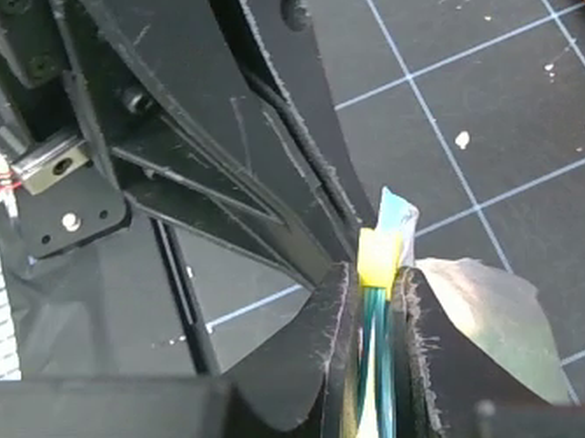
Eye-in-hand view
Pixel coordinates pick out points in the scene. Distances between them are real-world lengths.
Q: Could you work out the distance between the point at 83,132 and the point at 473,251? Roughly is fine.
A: 28 cm.
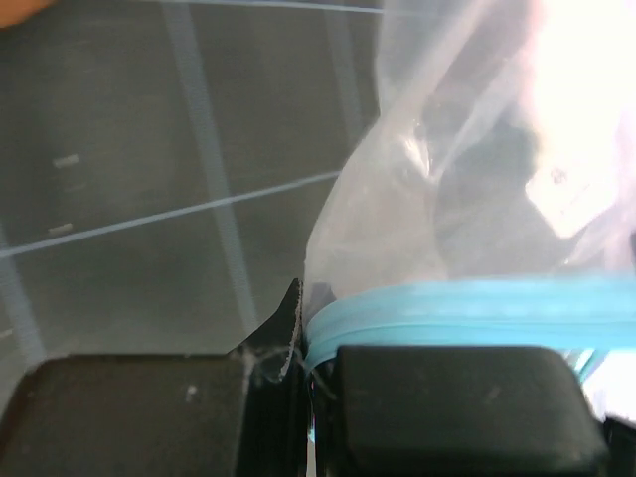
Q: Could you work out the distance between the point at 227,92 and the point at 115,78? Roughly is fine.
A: 6 cm.
